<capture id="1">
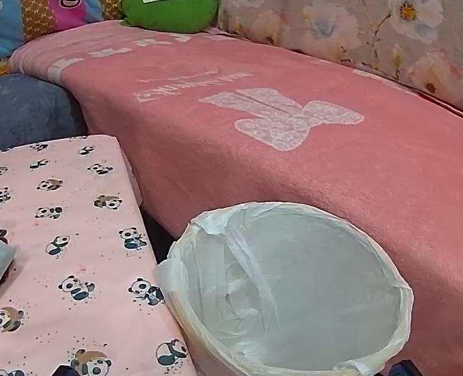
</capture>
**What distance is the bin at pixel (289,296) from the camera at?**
about 502 mm

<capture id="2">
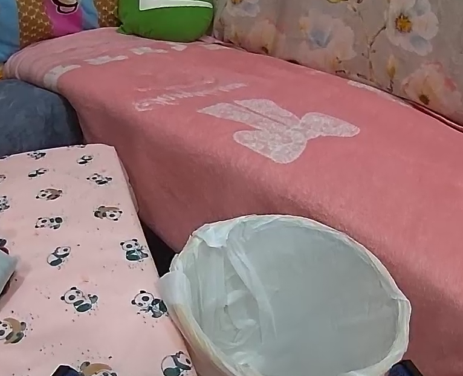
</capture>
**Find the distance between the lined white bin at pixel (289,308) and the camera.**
about 503 mm

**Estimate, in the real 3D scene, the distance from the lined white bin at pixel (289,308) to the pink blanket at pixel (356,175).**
about 215 mm

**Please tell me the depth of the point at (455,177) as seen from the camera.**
about 584 mm

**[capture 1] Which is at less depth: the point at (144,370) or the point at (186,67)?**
the point at (144,370)

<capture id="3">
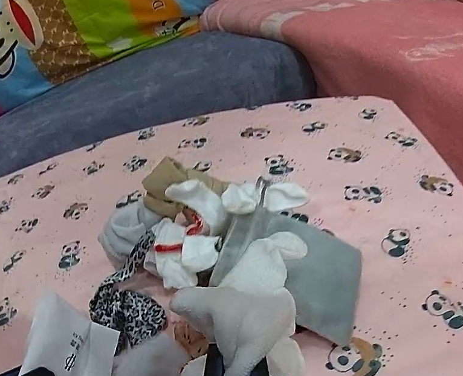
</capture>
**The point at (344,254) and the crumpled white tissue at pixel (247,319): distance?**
about 139 mm

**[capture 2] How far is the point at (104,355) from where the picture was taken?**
about 275 mm

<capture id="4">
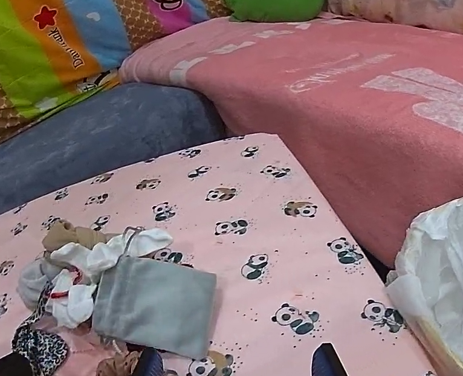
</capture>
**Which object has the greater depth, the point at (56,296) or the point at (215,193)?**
the point at (215,193)

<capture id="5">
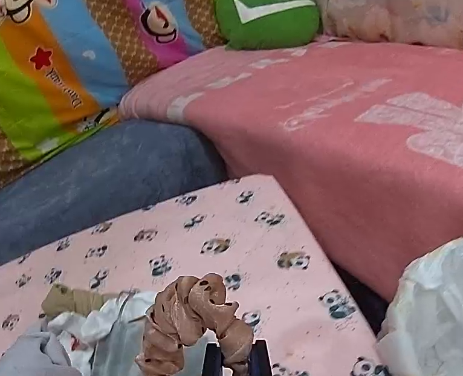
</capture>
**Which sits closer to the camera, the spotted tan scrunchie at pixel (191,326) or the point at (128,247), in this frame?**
the spotted tan scrunchie at pixel (191,326)

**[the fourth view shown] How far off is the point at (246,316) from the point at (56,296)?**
about 162 mm

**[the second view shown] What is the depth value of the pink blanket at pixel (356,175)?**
about 527 mm

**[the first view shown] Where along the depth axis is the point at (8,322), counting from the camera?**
about 281 mm

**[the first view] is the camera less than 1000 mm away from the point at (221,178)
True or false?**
true

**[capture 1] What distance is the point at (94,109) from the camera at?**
about 756 mm

